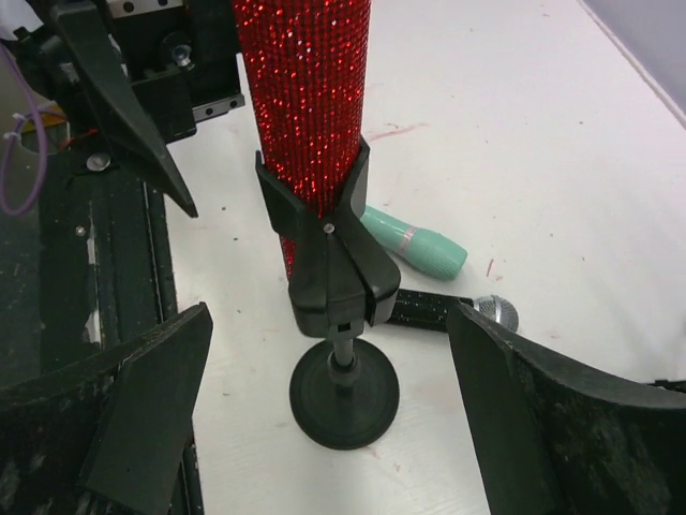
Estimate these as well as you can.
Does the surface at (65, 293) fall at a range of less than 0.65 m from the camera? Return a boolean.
True
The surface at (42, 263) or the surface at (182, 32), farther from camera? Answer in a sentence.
Ranking the surface at (42, 263) and the surface at (182, 32) by depth, the farther comes out as the surface at (42, 263).
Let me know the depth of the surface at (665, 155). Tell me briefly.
The depth of the surface at (665, 155) is 0.557 m.
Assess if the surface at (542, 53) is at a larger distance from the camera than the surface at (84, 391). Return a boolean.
True
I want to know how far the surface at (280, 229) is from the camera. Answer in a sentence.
The distance from the camera to the surface at (280, 229) comes out to 0.177 m.
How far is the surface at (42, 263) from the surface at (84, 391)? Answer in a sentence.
The actual distance between the surface at (42, 263) and the surface at (84, 391) is close to 0.512 m.
